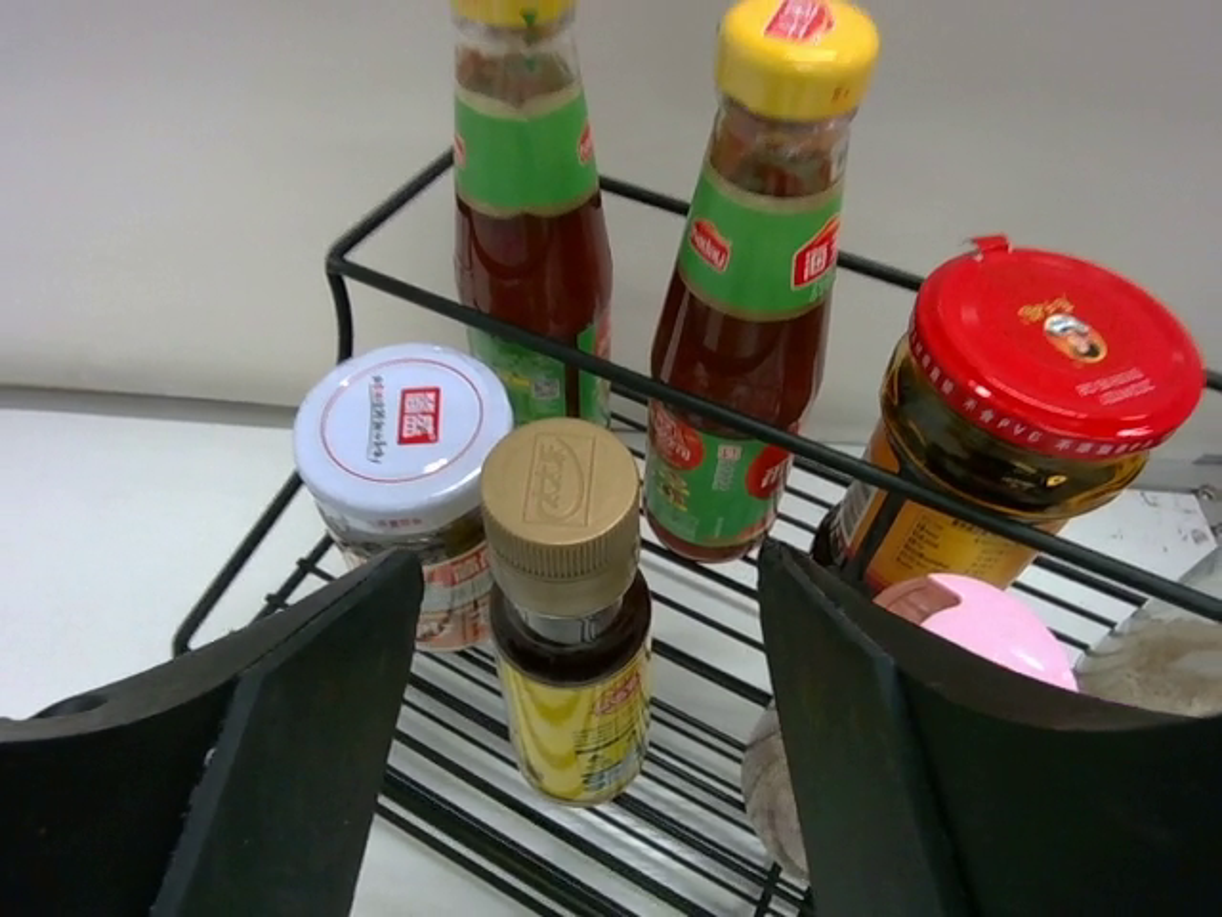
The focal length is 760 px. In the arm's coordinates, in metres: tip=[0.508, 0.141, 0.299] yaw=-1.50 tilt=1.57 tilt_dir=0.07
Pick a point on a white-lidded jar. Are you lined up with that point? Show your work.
White-lidded jar: pixel (396, 434)
Where the gripper would land, going straight down: (588, 561)
Offset right in the image ≈ -0.055 m
Offset up in the image ≈ 0.059 m
Image right, in the arm's axes = (cos(yaw), sin(yaw)) = (cos(-1.50), sin(-1.50)) = (0.071, -0.997)
Image up, in the arm's axes = (-sin(yaw), cos(yaw)) = (0.997, 0.071)
Move = offset right * image right + offset up * image up = -0.055 * (0.071, -0.997) + 0.059 * (0.997, 0.071) = (0.055, 0.059) m
New position = tip + move = (0.508, 0.141) + (0.055, 0.059) = (0.563, 0.200) m
Distance to move = sqrt(0.055^2 + 0.059^2) = 0.081 m
Lined up (within 0.02 m)? 0.081 >= 0.02, so no
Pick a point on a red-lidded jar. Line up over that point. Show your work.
Red-lidded jar: pixel (1037, 381)
Where the gripper would land, going straight down: (588, 561)
Offset right in the image ≈ 0.099 m
Offset up in the image ≈ 0.040 m
Image right, in the arm's axes = (cos(yaw), sin(yaw)) = (cos(-1.50), sin(-1.50)) = (0.071, -0.997)
Image up, in the arm's axes = (-sin(yaw), cos(yaw)) = (0.997, 0.071)
Move = offset right * image right + offset up * image up = 0.099 * (0.071, -0.997) + 0.040 * (0.997, 0.071) = (0.047, -0.096) m
New position = tip + move = (0.508, 0.141) + (0.047, -0.096) = (0.555, 0.045) m
Distance to move = sqrt(0.047^2 + (-0.096)^2) = 0.107 m
Lined up to begin with (within 0.02 m)? 0.107 >= 0.02, so no
